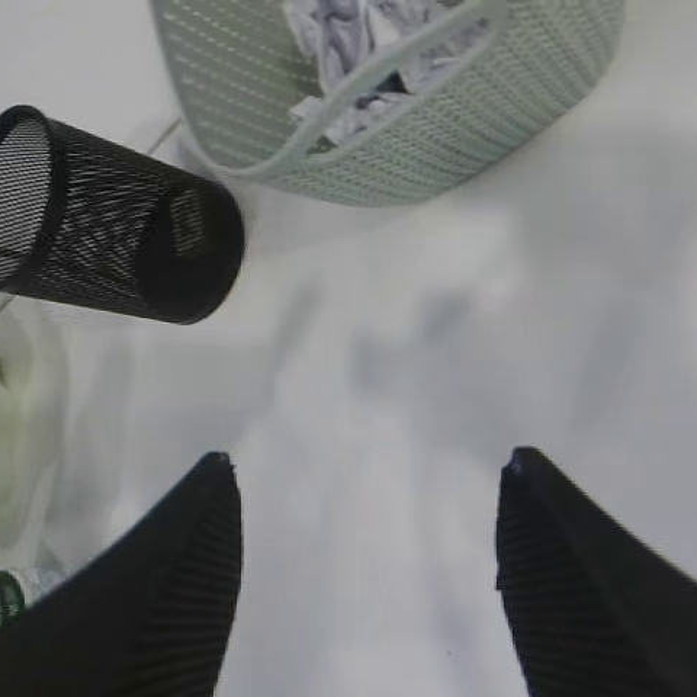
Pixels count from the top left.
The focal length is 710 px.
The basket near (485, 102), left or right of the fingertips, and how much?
From here, 4.1 cm to the right.
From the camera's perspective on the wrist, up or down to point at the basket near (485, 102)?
It's up.
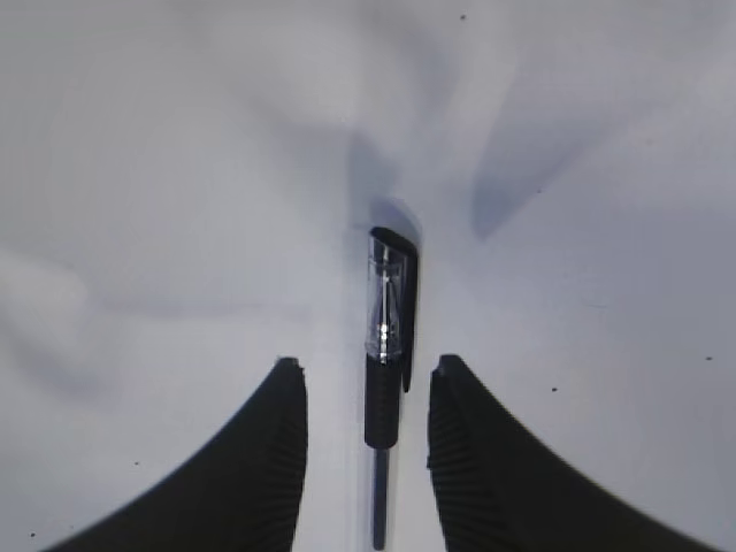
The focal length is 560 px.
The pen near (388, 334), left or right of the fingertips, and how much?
From here, 0.7 cm to the right.
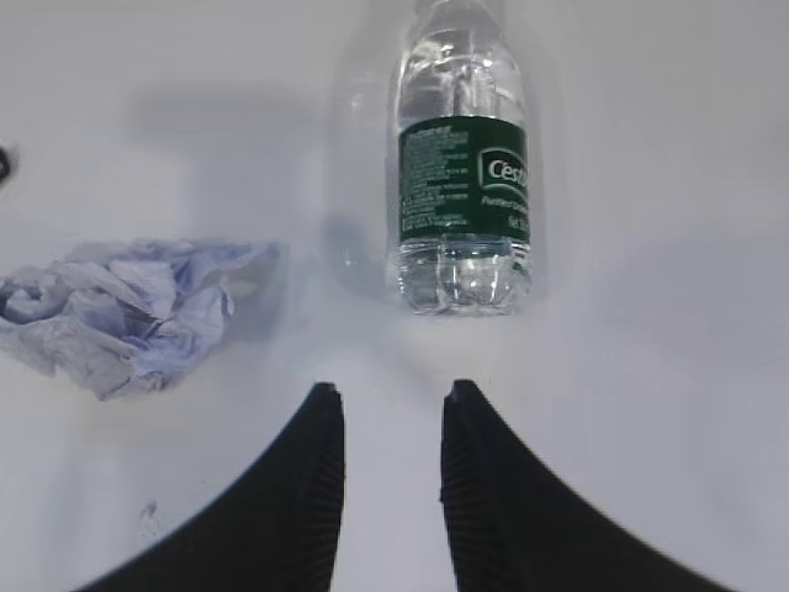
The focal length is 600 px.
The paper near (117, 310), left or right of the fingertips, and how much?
From here, 11.4 cm to the left.
